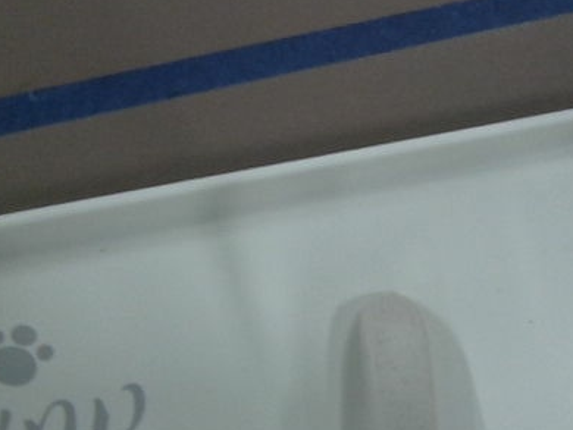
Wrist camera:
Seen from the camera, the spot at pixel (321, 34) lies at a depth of 19.4 centimetres.
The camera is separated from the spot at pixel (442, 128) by 19.3 centimetres.
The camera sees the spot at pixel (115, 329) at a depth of 18.5 centimetres.
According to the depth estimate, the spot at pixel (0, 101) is 18.9 centimetres from the camera.
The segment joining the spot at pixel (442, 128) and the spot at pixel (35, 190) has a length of 11.3 centimetres.
